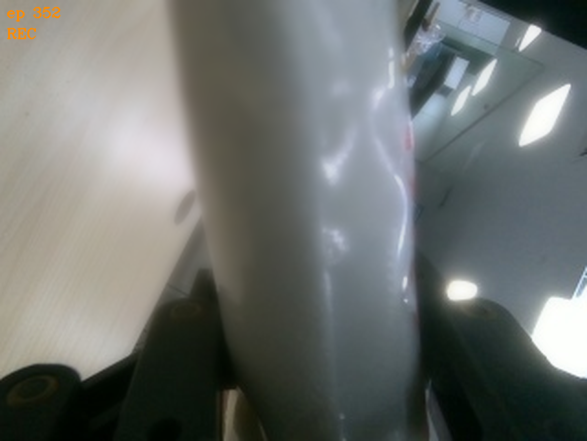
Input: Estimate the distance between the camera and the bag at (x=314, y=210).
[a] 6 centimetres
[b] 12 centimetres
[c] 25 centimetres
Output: a
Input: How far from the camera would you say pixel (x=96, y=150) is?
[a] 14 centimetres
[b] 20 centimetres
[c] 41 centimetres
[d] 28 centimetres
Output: d
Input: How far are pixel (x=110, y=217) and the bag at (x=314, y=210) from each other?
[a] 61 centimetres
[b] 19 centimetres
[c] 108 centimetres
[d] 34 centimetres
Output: d
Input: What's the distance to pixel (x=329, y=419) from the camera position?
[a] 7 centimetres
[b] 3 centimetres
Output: a
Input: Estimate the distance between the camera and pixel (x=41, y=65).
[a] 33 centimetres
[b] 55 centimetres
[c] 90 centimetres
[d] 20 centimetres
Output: d
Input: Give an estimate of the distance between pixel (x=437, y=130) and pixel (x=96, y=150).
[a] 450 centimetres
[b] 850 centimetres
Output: a
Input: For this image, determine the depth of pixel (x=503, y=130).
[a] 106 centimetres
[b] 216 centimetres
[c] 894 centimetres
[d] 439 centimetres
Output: d
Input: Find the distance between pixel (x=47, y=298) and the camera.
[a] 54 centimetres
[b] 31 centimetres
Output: b
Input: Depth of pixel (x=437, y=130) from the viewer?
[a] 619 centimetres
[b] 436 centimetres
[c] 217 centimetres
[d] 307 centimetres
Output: b
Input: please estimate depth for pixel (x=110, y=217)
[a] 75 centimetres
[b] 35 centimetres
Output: b
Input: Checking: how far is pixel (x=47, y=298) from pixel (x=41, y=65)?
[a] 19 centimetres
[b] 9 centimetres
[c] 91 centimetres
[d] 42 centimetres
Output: a
